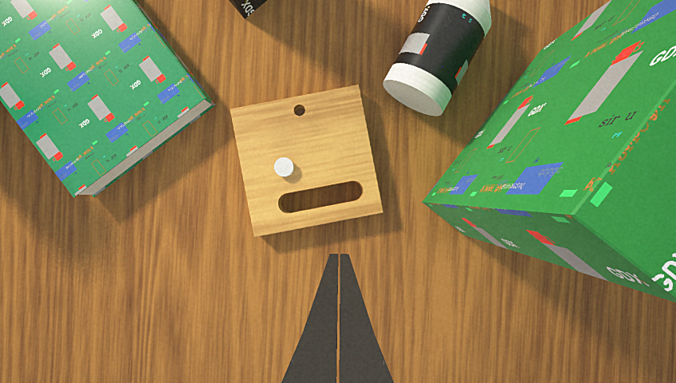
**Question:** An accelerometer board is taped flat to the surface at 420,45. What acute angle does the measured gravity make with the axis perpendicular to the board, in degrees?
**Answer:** 35

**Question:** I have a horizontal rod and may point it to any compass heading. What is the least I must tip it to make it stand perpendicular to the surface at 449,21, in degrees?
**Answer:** 79

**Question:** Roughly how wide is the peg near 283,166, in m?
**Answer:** 0.016

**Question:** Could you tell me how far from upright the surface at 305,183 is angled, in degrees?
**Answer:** 90

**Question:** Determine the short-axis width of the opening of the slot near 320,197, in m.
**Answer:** 0.017

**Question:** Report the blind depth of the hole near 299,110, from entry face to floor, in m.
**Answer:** 0.014

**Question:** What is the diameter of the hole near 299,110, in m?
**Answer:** 0.010

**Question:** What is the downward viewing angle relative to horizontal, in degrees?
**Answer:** 90

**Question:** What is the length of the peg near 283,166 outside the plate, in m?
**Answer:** 0.007

